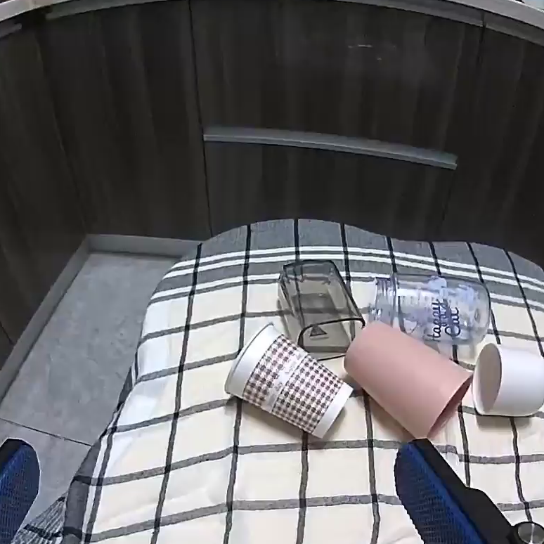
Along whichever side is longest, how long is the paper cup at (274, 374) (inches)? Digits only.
3.7
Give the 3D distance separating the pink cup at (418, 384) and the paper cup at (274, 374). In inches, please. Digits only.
4.7
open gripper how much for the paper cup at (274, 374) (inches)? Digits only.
2.3
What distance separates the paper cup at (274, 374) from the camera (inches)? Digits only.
13.4
